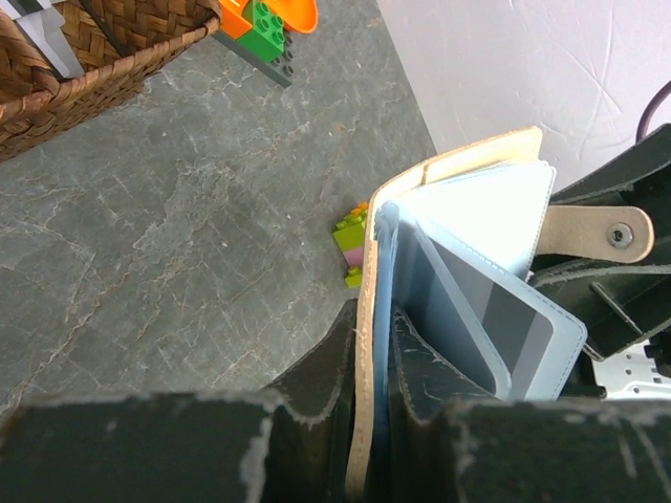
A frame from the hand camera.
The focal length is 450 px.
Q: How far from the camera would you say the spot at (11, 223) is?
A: 20.8 centimeters
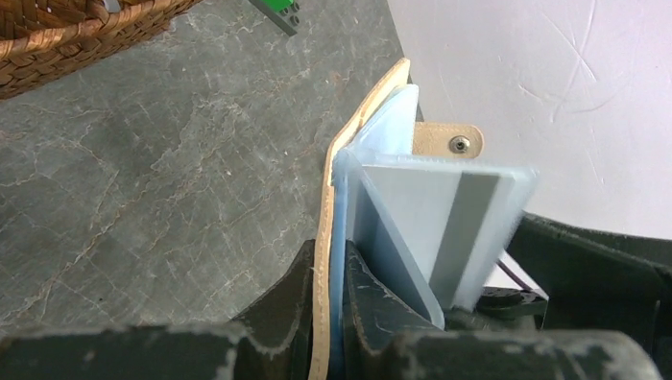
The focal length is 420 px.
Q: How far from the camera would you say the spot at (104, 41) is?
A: 16.4 centimeters
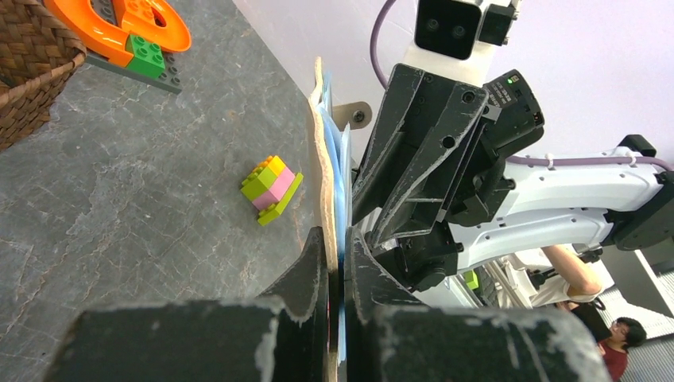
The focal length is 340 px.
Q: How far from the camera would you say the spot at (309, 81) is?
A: 70.7 centimeters
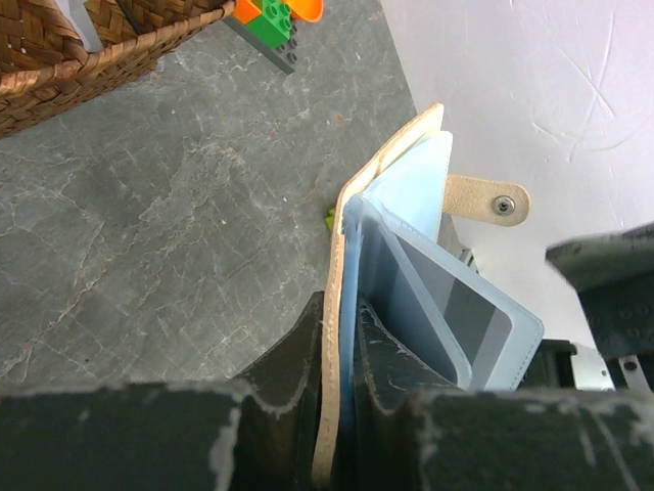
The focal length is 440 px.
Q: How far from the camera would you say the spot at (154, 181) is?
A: 25.9 centimeters
